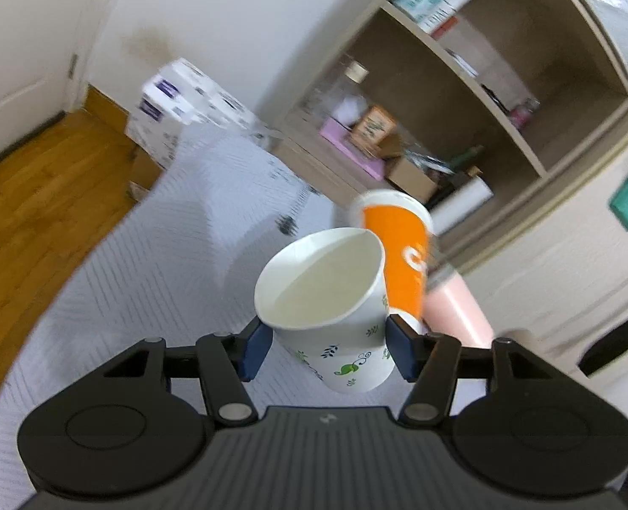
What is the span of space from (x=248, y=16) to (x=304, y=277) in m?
0.969

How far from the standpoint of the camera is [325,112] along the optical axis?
2.401 feet

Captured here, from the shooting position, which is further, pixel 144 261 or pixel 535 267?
pixel 535 267

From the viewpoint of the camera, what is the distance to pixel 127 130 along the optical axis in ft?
2.455

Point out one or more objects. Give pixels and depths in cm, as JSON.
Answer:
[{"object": "patterned table", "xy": [152, 247], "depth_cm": 20.0}, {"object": "pink cup", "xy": [458, 311], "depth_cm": 32.3}, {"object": "orange cup", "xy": [401, 256], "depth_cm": 26.2}]

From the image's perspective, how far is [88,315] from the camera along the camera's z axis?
14.7 cm

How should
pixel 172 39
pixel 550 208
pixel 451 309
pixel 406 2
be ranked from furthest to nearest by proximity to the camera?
pixel 172 39 → pixel 550 208 → pixel 406 2 → pixel 451 309

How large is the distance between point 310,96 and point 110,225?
29.93 inches

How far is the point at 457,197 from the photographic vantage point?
69.2cm

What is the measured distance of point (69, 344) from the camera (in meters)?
0.131

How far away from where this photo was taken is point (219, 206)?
259mm

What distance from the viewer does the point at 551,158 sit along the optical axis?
52.8 centimetres

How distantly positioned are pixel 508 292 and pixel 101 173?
136.7 centimetres

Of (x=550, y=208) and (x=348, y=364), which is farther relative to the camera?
(x=550, y=208)

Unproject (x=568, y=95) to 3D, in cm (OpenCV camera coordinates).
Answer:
(65.6, -40.9, 53.9)

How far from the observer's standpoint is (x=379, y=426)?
0.175 feet

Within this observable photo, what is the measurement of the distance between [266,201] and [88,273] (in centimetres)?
18.1

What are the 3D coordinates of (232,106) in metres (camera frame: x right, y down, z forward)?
(-0.221, -0.397, 0.766)
